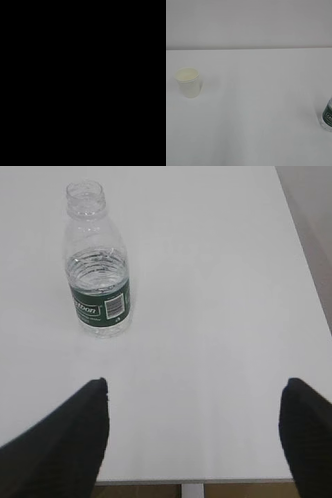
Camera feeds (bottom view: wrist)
Give the depth of the bottle at pixel (98, 263) relative to the camera. Tell me briefly. About 30.9 cm from the camera.
How far should you strafe to line up with the bottle at pixel (98, 263)? Tell me briefly. That's 8.2 cm to the left.
